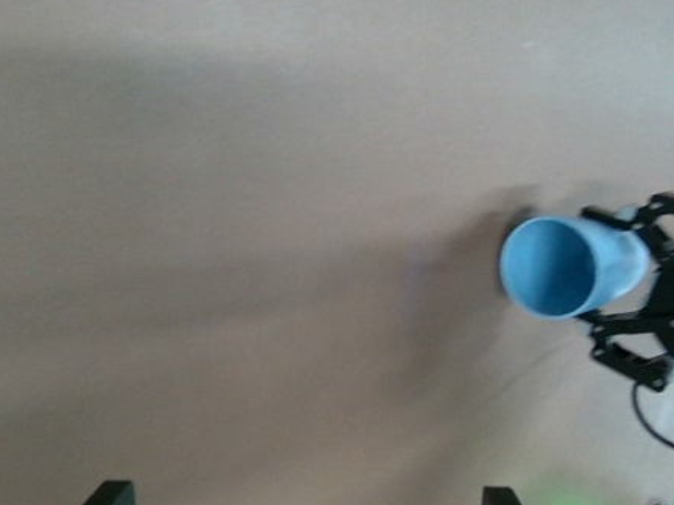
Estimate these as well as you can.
Operator: The surface at x=427, y=84 is less than 890 millimetres from camera, true?
Robot: Yes
Operator: depth of the cup
Robot: 489 millimetres
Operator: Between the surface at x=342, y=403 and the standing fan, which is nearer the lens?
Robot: Not found
